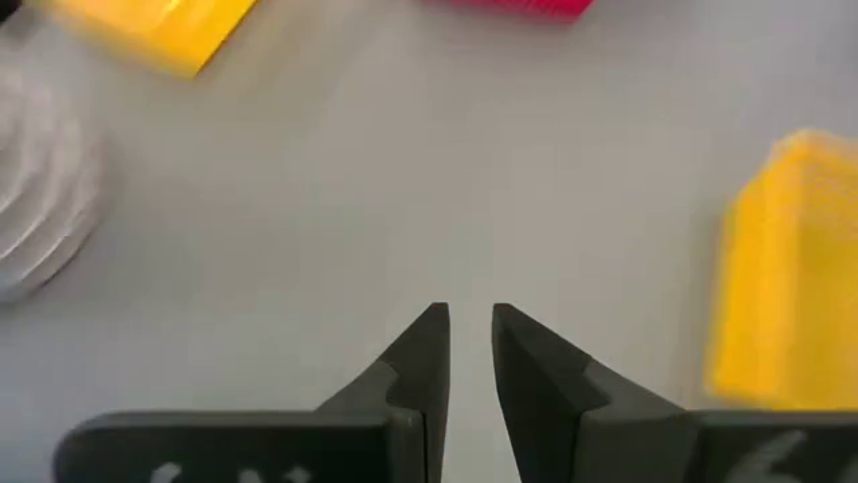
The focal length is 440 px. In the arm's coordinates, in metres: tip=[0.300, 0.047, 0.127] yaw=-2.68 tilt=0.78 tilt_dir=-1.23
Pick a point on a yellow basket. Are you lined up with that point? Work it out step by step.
Yellow basket: pixel (809, 302)
Spot straight below the gripper: (419, 389)
Offset right in the picture ≈ 0.262 m
Offset up in the picture ≈ 0.057 m
Picture right, in the arm's axes = (cos(yaw), sin(yaw)) = (cos(-2.68), sin(-2.68)) = (-0.895, -0.445)
Picture up, in the arm's axes = (-sin(yaw), cos(yaw)) = (0.445, -0.895)
Move = offset right · picture right + offset up · picture up = 0.262 · (-0.895, -0.445) + 0.057 · (0.445, -0.895) = (-0.209, -0.168) m
New position = tip + move = (0.300, 0.047) + (-0.209, -0.168) = (0.091, -0.121) m
Length of the move = √((-0.209)² + (-0.168)²) = 0.268 m
Lined up (within 0.02 m)? 0.268 ≥ 0.02, so no
